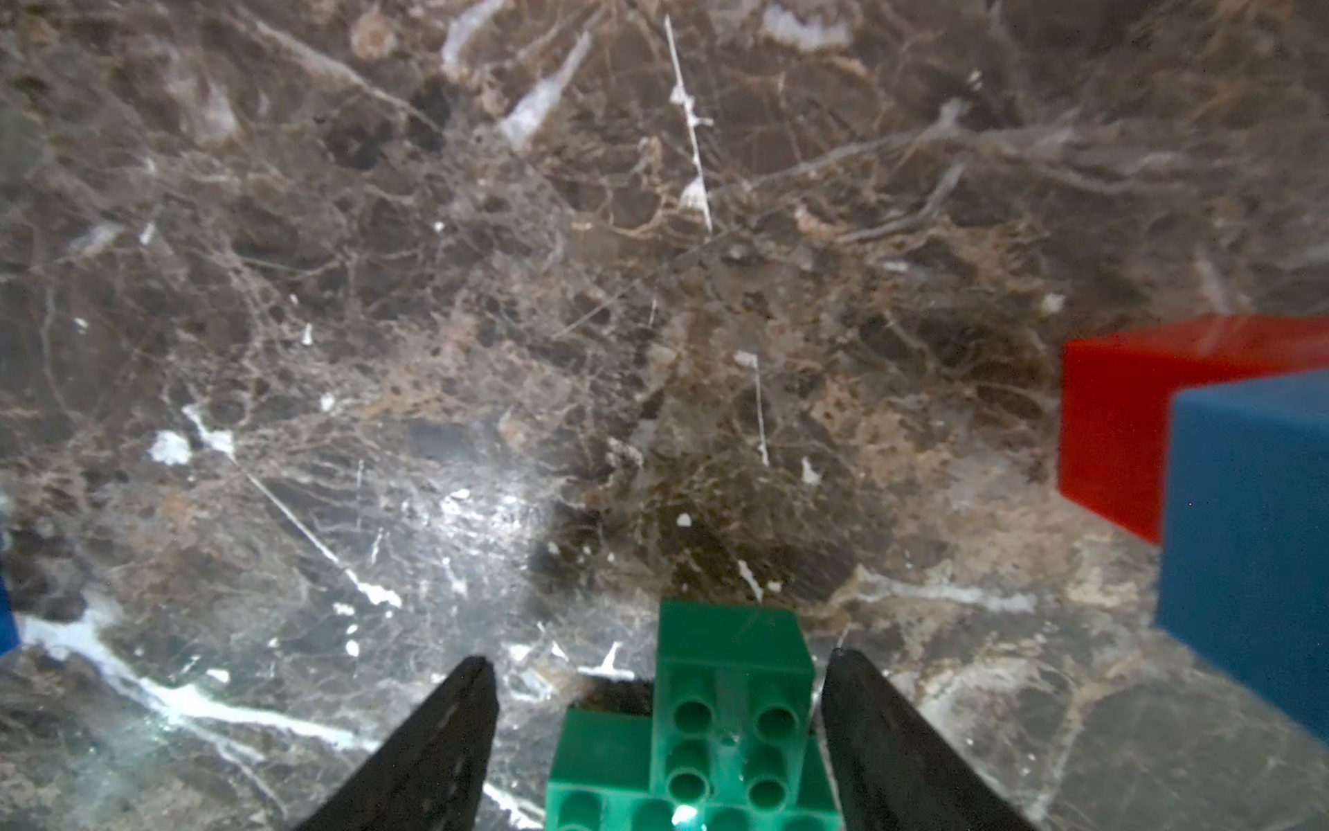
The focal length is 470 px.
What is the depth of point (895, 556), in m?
0.106
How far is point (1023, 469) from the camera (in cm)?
10.1
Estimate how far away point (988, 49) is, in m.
0.084
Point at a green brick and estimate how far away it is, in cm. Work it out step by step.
Location: (731, 659)
Opposite edges: (655, 701), (809, 712)
Size in pixels = sqrt((809 - 655)^2 + (712 - 701)^2) = 154 px
Real size ≈ 3.1 cm
Distance from the camera = focal length * real size / size in pixels = 470 * 3.1 / 154 = 9.5 cm
